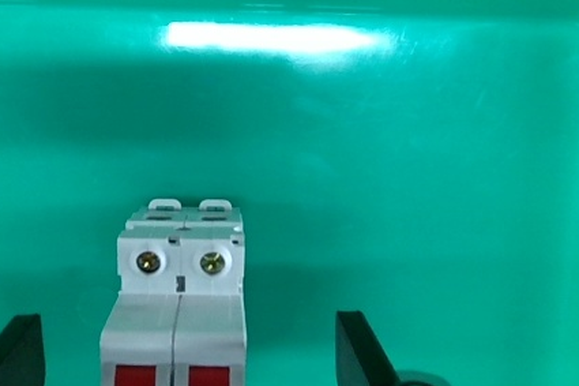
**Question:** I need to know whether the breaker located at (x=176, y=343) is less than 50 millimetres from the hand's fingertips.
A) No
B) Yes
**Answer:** B) Yes

